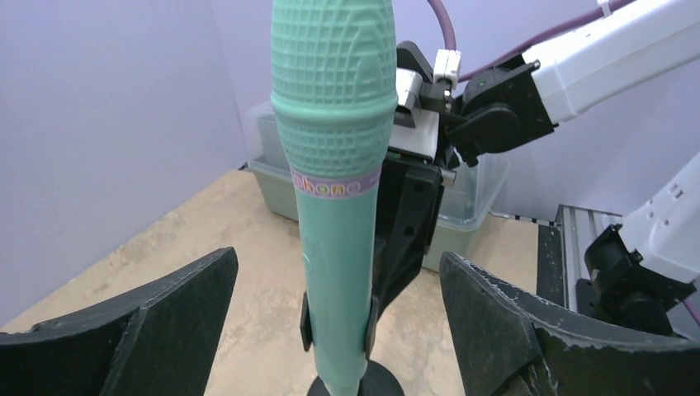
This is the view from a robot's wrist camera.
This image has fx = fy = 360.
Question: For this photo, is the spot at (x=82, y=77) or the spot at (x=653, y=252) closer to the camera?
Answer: The spot at (x=653, y=252)

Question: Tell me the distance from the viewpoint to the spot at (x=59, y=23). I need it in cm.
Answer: 52.0 cm

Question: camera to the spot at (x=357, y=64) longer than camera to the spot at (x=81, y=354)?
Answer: Yes

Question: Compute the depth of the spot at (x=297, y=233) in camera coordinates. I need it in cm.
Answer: 65.7 cm

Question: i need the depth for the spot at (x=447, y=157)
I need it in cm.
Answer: 29.5 cm

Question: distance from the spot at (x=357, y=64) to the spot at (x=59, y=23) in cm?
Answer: 62.7 cm

